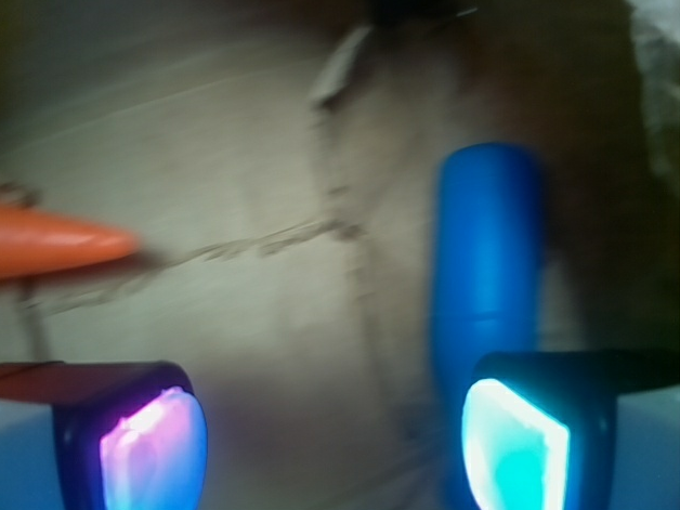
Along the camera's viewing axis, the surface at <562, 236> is 0.13 meters out.
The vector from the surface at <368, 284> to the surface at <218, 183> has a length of 0.06 meters.
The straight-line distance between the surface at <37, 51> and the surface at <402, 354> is 0.17 meters.
